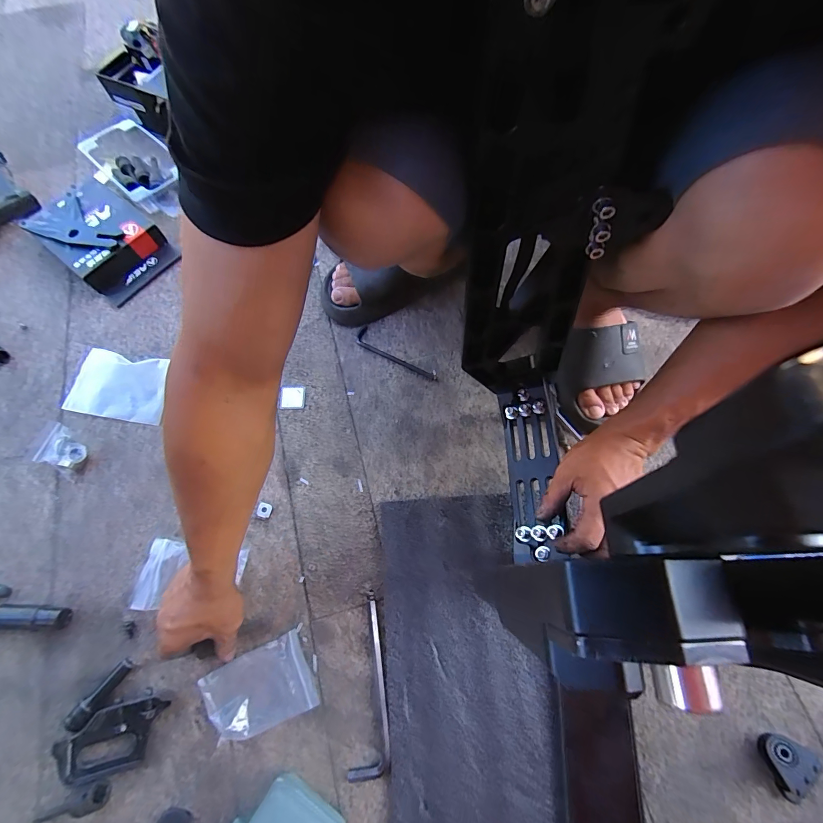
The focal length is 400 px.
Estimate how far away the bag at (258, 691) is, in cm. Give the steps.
Edges: (206, 715), (309, 666)
Actual size ≈ 12.6 cm
Apparent size = sqrt((309 - 206)^2 + (715 - 666)^2) = 114 px
Depth = focal length * actual size / apparent size = 400 * 12.6 / 114 = 44.2 cm
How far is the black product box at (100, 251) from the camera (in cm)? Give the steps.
Edges: (61, 197), (153, 281)
Actual size ≈ 20.8 cm
Apparent size = sqrt((153 - 61)^2 + (281 - 197)^2) = 125 px
Depth = focal length * actual size / apparent size = 400 * 20.8 / 125 = 66.6 cm
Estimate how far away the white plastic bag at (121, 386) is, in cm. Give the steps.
Edges: (63, 400), (161, 416)
Actual size ≈ 14.4 cm
Apparent size = sqrt((161 - 63)^2 + (416 - 400)^2) = 99 px
Depth = focal length * actual size / apparent size = 400 * 14.4 / 99 = 58.2 cm
